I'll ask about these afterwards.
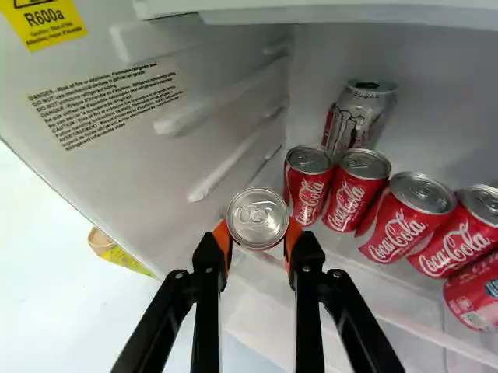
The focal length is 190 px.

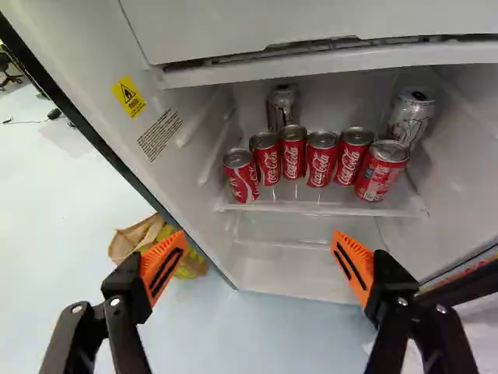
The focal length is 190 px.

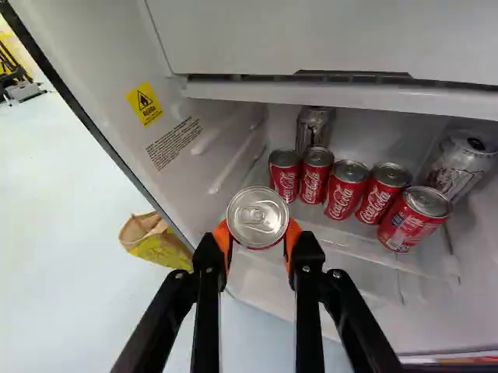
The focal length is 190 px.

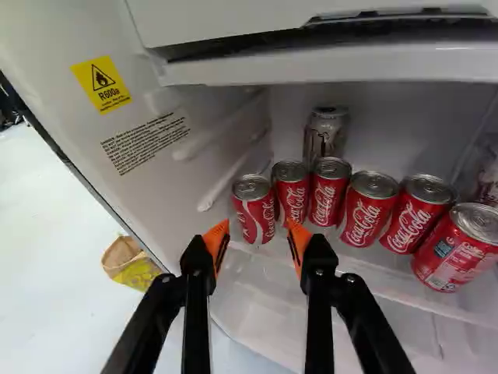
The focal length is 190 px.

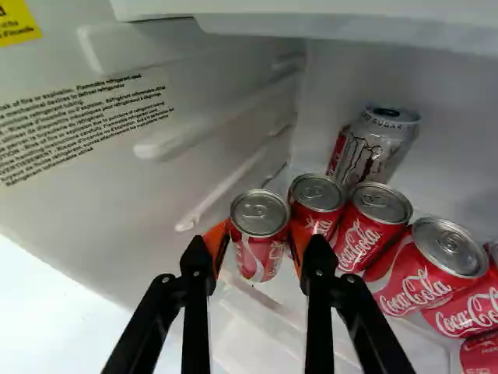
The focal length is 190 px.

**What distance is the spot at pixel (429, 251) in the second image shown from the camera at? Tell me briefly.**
Depth: 319 mm.

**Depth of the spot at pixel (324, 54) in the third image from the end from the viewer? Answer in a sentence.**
The spot at pixel (324, 54) in the third image from the end sits about 135 mm away.

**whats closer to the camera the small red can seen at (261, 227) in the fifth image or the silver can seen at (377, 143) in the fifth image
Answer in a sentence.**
It looks like the small red can is nearer.

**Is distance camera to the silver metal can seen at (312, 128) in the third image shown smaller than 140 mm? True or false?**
False.

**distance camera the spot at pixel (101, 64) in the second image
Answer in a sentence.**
The depth is 159 mm.

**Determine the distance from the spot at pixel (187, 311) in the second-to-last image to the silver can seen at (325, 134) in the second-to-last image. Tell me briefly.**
Just about 282 mm.

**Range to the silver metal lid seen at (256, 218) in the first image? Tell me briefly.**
Around 160 mm.

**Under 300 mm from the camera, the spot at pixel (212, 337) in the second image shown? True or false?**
False.

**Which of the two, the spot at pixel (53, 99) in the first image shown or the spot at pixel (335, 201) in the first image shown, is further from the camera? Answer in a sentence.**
It would be the spot at pixel (335, 201) in the first image shown.

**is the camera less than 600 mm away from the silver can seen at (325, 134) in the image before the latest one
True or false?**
True.

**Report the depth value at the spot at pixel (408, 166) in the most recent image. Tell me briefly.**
About 289 mm.

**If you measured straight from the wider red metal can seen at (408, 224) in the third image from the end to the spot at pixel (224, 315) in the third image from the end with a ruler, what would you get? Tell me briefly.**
~588 mm

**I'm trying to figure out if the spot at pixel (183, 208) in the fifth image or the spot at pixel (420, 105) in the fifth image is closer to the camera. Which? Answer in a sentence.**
The spot at pixel (183, 208) in the fifth image is closest.

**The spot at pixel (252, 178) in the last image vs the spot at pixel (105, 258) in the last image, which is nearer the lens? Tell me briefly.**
the spot at pixel (105, 258) in the last image

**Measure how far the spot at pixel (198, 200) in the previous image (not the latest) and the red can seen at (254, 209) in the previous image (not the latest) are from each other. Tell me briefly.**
Somewhere around 78 mm.

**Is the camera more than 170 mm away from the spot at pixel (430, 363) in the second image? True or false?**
False.

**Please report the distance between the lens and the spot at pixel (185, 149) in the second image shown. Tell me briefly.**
Roughly 286 mm.

